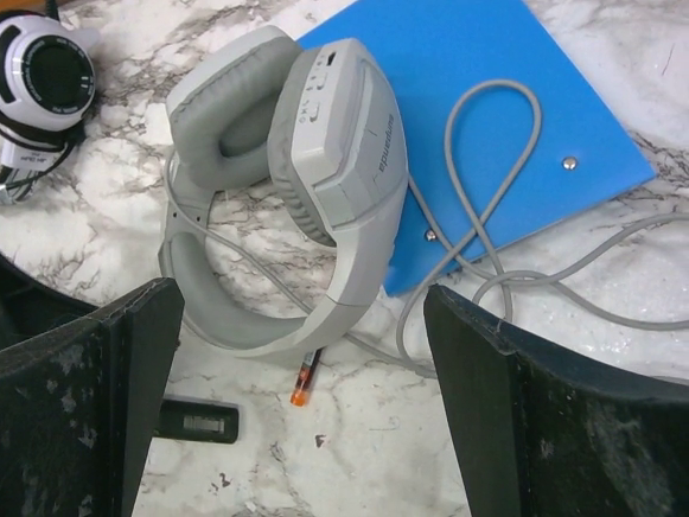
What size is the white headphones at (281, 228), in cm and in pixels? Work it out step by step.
Physical size ≈ 19.2 cm
Edges: (276, 354), (291, 39)
Size in pixels = √((291 − 276)² + (354 − 39)²) = 315 px
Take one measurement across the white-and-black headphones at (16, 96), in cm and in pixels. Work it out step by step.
Physical size ≈ 17.7 cm
Edges: (16, 10), (16, 200)
Size in pixels = 200 − 10 = 190 px
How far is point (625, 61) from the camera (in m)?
0.284
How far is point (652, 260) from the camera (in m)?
0.257
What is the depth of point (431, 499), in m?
0.275
